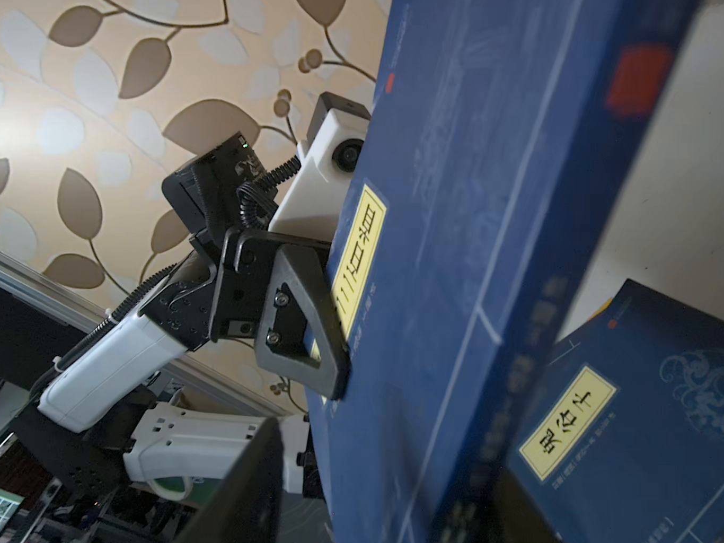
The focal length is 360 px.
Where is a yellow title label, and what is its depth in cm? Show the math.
Position in the image: (591, 392)
Edge pixels: (531, 467), (602, 377)
Span in pixels = √((602 − 531)² + (467 − 377)²) = 115 px
Physical span ≈ 9.3 cm
Depth = focal length × physical span / span in pixels = 360 × 9.3 / 115 = 29.1 cm
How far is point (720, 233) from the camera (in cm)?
33.0
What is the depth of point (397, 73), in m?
0.142
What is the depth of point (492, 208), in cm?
6.5
